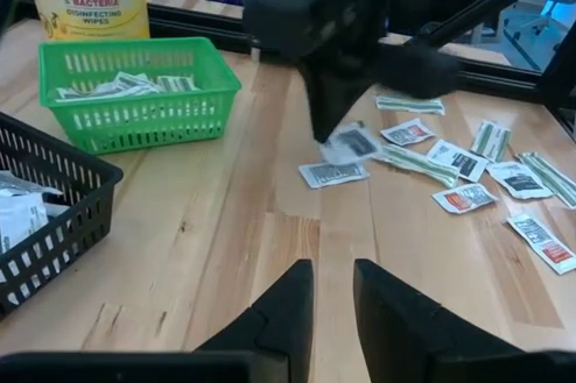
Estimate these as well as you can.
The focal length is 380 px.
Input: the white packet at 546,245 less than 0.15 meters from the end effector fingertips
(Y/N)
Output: N
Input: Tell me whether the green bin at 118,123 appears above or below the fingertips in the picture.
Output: above
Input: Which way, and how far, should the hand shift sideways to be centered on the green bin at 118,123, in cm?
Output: 16.0 centimeters to the left
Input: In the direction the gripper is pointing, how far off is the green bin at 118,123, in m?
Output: 0.217 meters
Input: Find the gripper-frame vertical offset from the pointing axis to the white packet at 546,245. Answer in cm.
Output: 8.1 centimeters down
